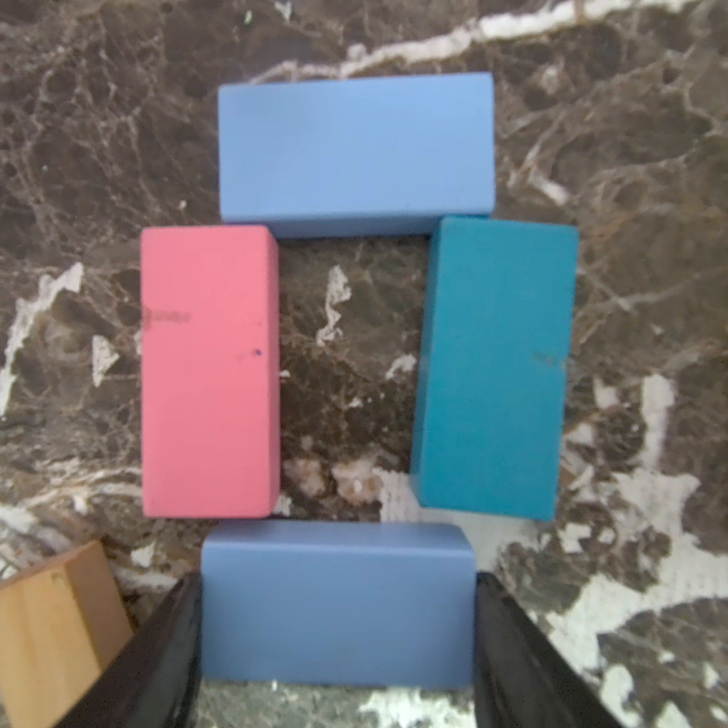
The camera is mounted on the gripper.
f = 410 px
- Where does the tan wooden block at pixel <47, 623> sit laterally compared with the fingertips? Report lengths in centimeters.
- 6.6 centimeters to the left
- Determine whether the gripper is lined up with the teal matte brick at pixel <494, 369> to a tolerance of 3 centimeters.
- no
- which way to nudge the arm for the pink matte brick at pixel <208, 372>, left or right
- left
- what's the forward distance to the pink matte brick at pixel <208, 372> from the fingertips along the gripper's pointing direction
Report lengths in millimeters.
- 17 millimeters
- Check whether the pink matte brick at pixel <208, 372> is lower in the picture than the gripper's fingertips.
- no
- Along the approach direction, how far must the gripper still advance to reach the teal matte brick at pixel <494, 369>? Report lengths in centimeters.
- 1.6 centimeters
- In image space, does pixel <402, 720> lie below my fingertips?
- yes
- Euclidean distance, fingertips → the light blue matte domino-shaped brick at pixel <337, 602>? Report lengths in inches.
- 0.3 inches
